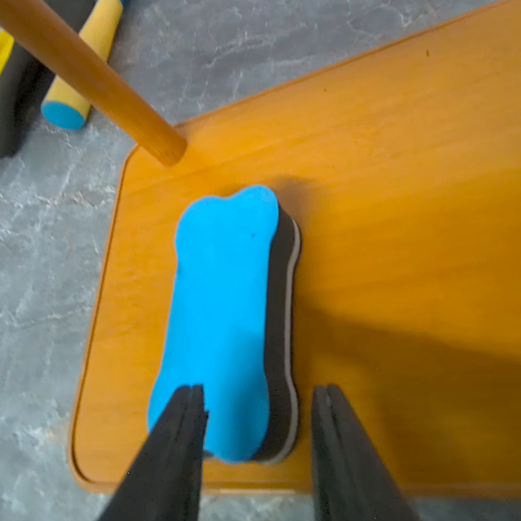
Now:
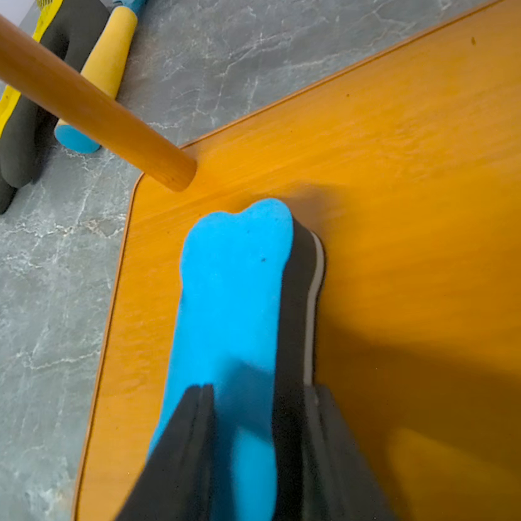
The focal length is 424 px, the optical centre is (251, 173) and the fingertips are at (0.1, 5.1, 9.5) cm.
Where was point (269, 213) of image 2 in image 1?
[257, 198]
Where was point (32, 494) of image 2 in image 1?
[21, 433]
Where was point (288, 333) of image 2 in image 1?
[273, 296]
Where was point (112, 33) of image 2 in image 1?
[99, 18]
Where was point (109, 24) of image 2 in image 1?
[96, 10]
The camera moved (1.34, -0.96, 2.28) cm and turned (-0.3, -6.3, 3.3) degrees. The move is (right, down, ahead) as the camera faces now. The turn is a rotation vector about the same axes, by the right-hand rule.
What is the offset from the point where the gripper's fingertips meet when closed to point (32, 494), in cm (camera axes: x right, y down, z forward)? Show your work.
Same point in image 1: (21, 433)
Lens distortion: small
Corrected for the turn = (21, 433) rotated by (0.3, 6.3, -3.3) degrees = (93, 428)
Parallax in y = 428 - 494 = -66 px
Pixels from centre = 428 - 173 = 255 px
Depth = (focal length · move down - pixels from centre · move ahead) / parallax = (424 · (-0.96) - 255 · 2.28) / (-66) = (-407.04 - 581.4) / (-66) = -988.44 / (-66) = 15.0 cm
Right of the camera ≈ -7.8 cm
Down from the camera ≈ 10.6 cm
Offset = (right, down, depth) - fingertips = (-7.8, 10.6, 15.0) - (0.1, 5.1, 9.5) = (-7.9, 5.5, 5.5) cm
Would the fingertips close on that exact spot? no
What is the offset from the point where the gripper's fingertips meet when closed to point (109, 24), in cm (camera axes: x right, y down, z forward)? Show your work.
Same point in image 1: (96, 10)
Lens distortion: small
Corrected for the turn = (96, 10) rotated by (0.3, 6.3, -3.3) degrees = (138, 21)
Parallax in x = 138 - 109 = 29 px
Pixels from centre = 138 - 251 = -113 px
Depth = (focal length · move right - pixels from centre · move ahead) / parallax = (424 · 1.34 - (-113) · 2.28) / 29 = (568.16 - (-257.64)) / 29 = 825.8 / 29 = 28.5 cm
Right of the camera ≈ -9.5 cm
Down from the camera ≈ -9.3 cm
Offset = (right, down, depth) - fingertips = (-9.5, -9.3, 28.5) - (0.1, 5.1, 9.5) = (-9.6, -14.4, 19.0) cm
Would the fingertips close on that exact spot? no
